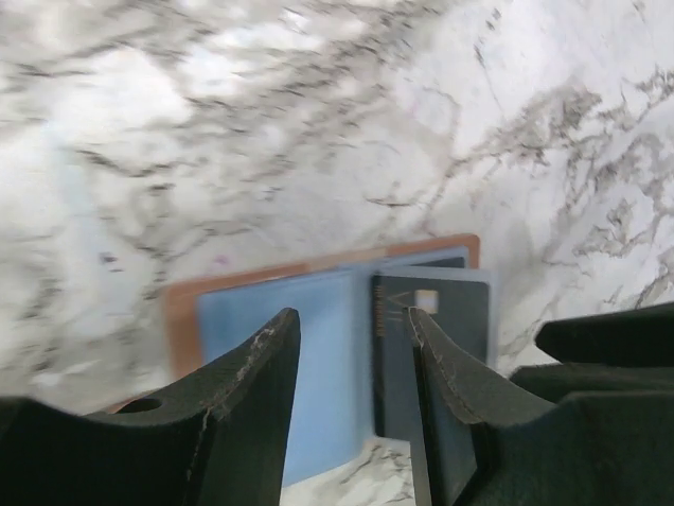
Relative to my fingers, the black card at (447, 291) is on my right.
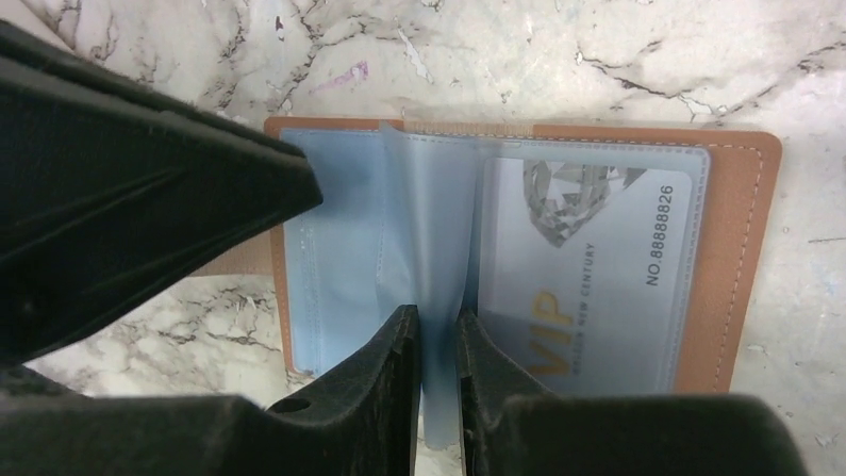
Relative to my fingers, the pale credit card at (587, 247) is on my right.
